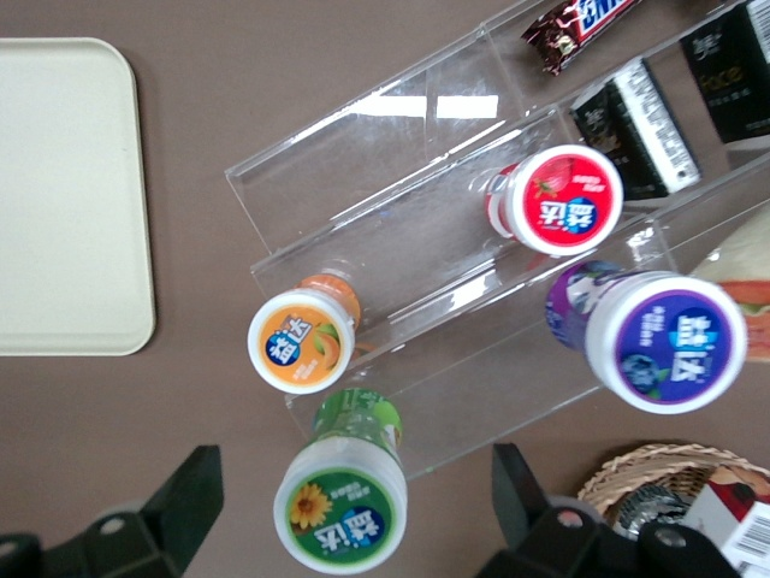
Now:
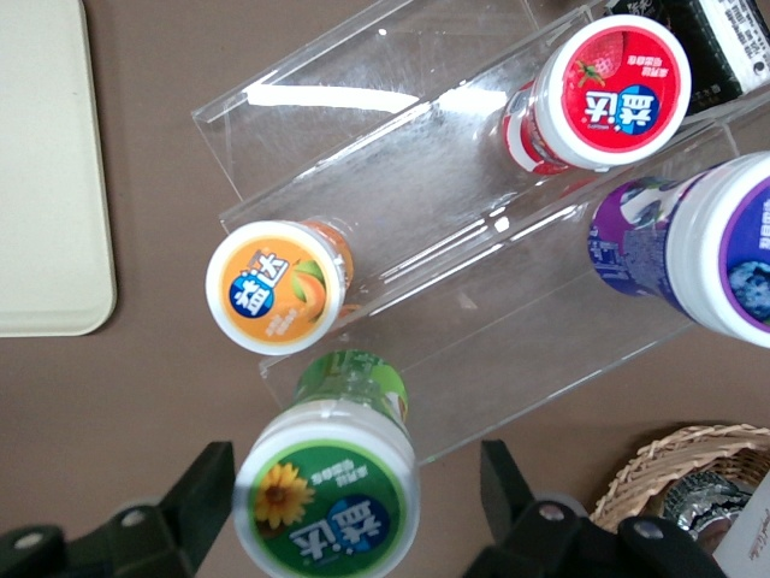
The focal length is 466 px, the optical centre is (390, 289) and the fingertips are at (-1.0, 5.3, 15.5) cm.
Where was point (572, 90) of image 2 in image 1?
[530, 200]
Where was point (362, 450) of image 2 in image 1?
[365, 475]
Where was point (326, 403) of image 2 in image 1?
[340, 441]
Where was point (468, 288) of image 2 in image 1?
[452, 334]
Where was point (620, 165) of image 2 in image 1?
[568, 255]
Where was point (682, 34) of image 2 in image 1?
[625, 145]
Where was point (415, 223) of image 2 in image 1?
[412, 277]
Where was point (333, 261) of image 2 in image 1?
[346, 324]
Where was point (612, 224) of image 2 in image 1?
[561, 301]
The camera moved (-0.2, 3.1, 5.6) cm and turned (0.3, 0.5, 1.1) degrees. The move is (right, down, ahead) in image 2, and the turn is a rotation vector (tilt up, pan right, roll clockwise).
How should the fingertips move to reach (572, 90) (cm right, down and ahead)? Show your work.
Match in image 1: (530, 200)
Lens distortion: small
Without the rotation = (530, 200) rotated by (-0.3, -0.5, -1.1) degrees = (524, 200)
Shift in y = 200 - 90 = 110 px
Pixels from centre = 200 - 289 = -89 px
Depth = (focal length * move down - pixels from centre * move ahead) / shift = (466 * 3.1 - (-89) * 5.6) / 110 = (1444.6 - (-498.4)) / 110 = 1943 / 110 = 17.7 cm
Right of the camera = (x - centre x) * depth / focal length = (572 - 390) * 17.7 / 466 = 6.9 cm
Down from the camera = (y - centre y) * depth / focal length = (90 - 289) * 17.7 / 466 = -7.6 cm
From the fingertips = (right, down, depth) - fingertips = (6.9, -7.6, 17.7) - (-1.0, 5.3, 15.5) = (7.9, -12.9, 2.2) cm
Between the fingers? no
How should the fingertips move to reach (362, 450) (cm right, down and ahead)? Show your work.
Match in image 1: (365, 475)
Lens distortion: small
Without the rotation = (365, 475) rotated by (-0.3, -0.5, -1.1) degrees = (364, 478)
Shift in y = 478 - 450 = 28 px
Pixels from centre = 478 - 289 = 189 px
Depth = (focal length * move down - pixels from centre * move ahead) / shift = (466 * 3.1 - 189 * 5.6) / 28 = (1444.6 - 1058.4) / 28 = 386.2 / 28 = 13.8 cm
Right of the camera = (x - centre x) * depth / focal length = (362 - 390) * 13.8 / 466 = -0.8 cm
Down from the camera = (y - centre y) * depth / focal length = (450 - 289) * 13.8 / 466 = 4.8 cm
From the fingertips = (right, down, depth) - fingertips = (-0.8, 4.8, 13.8) - (-1.0, 5.3, 15.5) = (0.2, -0.5, -1.7) cm
Between the fingers? yes
